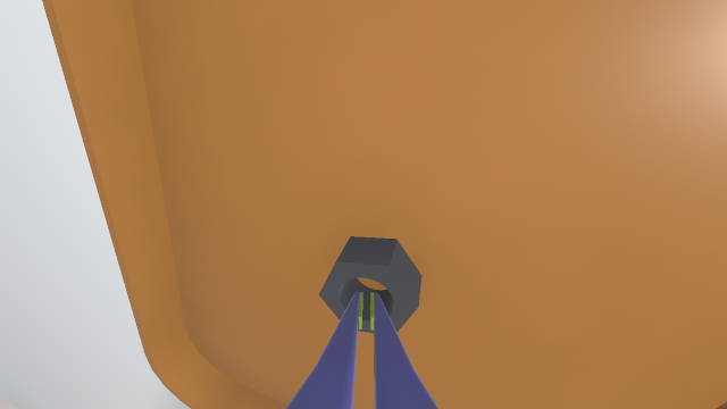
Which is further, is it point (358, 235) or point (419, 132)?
point (358, 235)

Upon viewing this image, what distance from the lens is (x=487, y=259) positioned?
11.5 centimetres

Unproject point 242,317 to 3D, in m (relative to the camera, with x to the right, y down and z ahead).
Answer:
(-0.080, 0.075, 0.178)

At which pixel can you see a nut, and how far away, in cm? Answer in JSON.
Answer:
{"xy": [379, 267], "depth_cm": 10.6}

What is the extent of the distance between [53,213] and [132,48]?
160 millimetres

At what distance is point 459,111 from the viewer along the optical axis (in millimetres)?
94

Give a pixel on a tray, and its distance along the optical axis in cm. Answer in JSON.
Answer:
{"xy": [431, 149], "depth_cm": 10.2}

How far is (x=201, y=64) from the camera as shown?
4.39 inches

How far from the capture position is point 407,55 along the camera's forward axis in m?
0.09

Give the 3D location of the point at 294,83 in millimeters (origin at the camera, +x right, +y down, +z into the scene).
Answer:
(-27, -47, 105)

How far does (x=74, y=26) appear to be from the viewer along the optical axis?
94 mm

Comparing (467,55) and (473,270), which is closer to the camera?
(467,55)

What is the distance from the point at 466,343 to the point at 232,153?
5.89 inches

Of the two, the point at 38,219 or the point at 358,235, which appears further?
the point at 38,219

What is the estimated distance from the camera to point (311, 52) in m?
0.10

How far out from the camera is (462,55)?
87 mm

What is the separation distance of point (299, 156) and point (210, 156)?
0.156ft

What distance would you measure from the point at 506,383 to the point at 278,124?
0.566ft

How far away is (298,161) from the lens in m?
0.12
